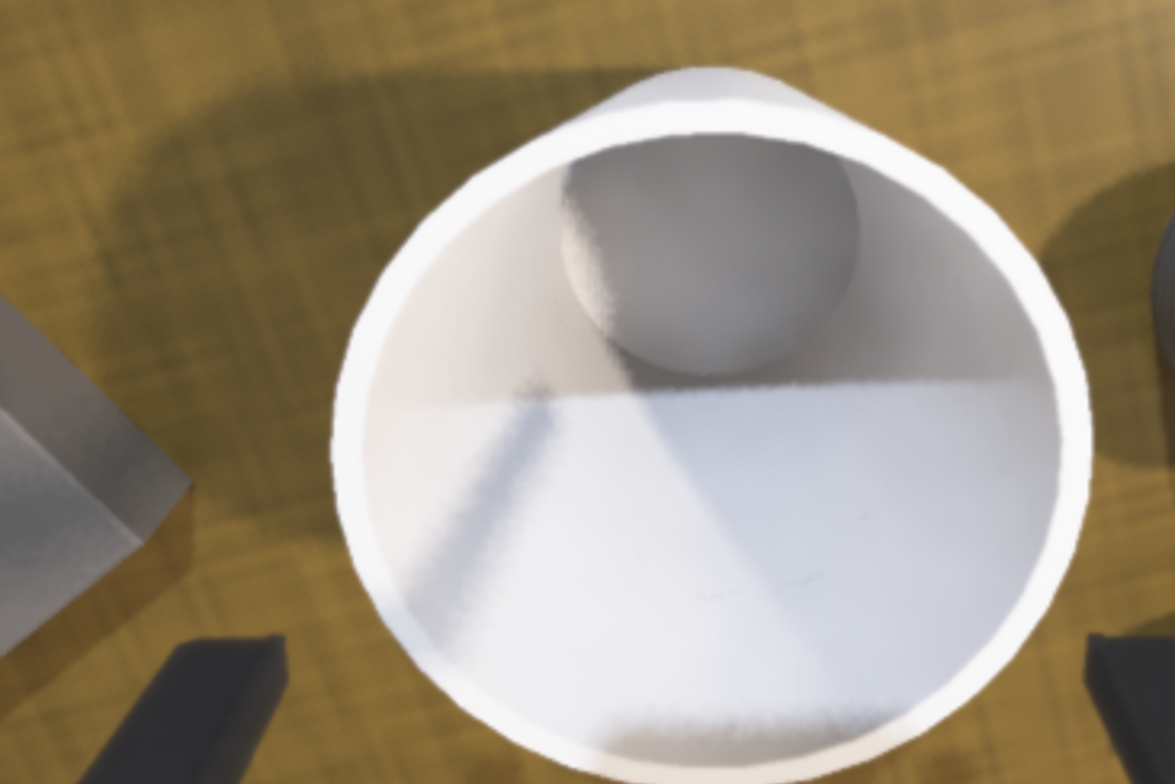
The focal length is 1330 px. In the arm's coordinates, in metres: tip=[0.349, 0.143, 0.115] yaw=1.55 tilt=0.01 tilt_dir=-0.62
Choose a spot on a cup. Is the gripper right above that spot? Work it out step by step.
Cup: at (711, 441)
Where the gripper would land: (697, 231)
Offset right in the picture ≈ 0.002 m
Offset up in the picture ≈ -0.029 m
Picture right, in the arm's axes = (cos(yaw), sin(yaw)) = (cos(1.55), sin(1.55)) = (0.021, 1.000)
Picture up, in the arm's axes = (-sin(yaw), cos(yaw)) = (-1.000, 0.021)
Move = offset right × picture right + offset up × picture up = 0.002 × (0.021, 1.000) + (-0.029) × (-1.000, 0.021) = (0.029, 0.001) m
Goal = tip + move = (0.349, 0.143) + (0.029, 0.001) = (0.378, 0.144) m
Length of the move = √(0.029² + 0.001²) = 0.029 m
Lined up (within 0.02 m)? 0.029 ≥ 0.02, so no
